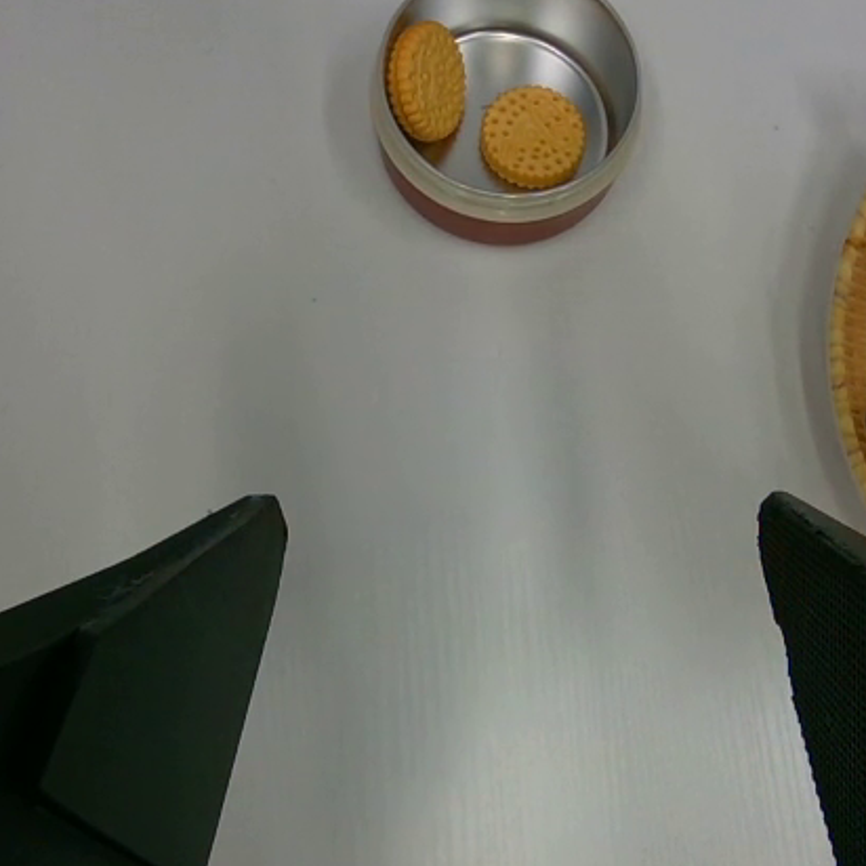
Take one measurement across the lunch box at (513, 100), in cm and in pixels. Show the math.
Real size ≈ 11.4 cm
Edge pixels: (373, 100), (640, 100)
Size in the image = 640 - 373 = 267 px
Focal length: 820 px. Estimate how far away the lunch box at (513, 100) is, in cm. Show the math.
Distance from the camera = focal length * real size / size in the image = 820 * 11.4 / 267 = 35.0 cm
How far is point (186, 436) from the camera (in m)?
0.35
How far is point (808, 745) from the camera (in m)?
0.12
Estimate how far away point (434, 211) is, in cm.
35.9
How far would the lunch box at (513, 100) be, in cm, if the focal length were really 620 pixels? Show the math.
Distance from the camera = focal length * real size / size in the image = 620 * 11.4 / 267 = 26.5 cm
